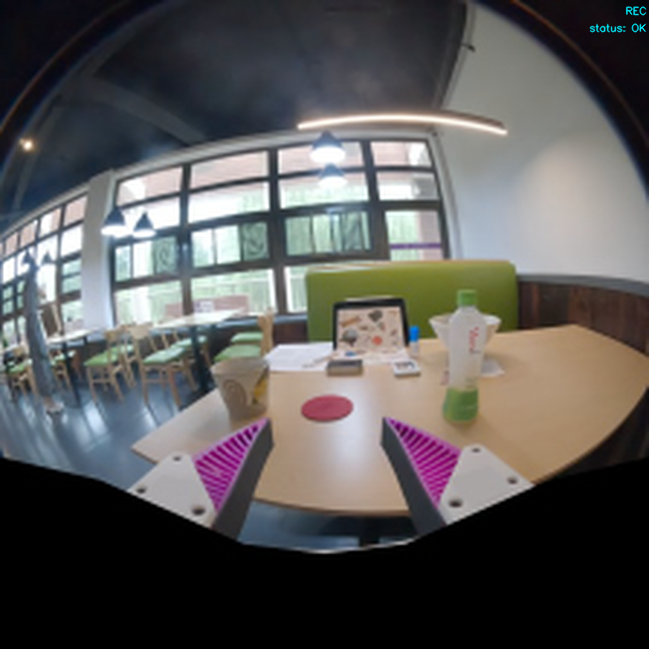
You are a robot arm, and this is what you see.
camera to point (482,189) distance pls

Maybe 184 centimeters.

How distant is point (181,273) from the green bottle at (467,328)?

I'd say 363 centimeters.

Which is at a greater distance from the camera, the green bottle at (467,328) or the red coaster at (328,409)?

the red coaster

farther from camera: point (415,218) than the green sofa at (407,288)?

yes

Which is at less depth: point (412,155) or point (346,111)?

Point (346,111), by the look of it.

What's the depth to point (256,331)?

Roughly 307 centimeters from the viewpoint.

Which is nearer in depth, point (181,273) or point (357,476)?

Point (357,476) is in front.

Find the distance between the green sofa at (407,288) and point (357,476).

The distance is about 124 centimeters.

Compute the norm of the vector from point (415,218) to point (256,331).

~256 centimeters

